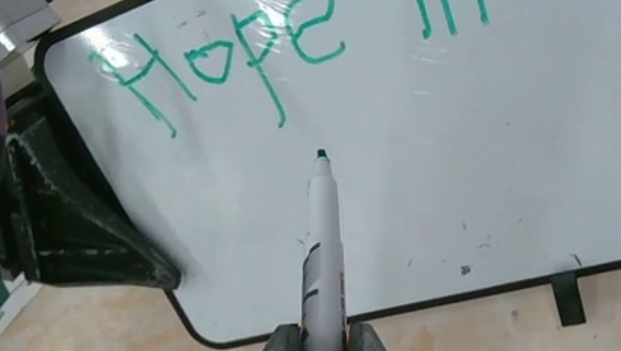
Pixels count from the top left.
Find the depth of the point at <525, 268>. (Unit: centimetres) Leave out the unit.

34.3

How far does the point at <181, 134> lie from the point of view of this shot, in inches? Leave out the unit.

14.1

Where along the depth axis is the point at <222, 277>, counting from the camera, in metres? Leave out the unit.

0.394

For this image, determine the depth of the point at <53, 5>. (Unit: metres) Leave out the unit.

0.674

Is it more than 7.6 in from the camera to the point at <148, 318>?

yep

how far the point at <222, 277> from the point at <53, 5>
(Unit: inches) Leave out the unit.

16.2

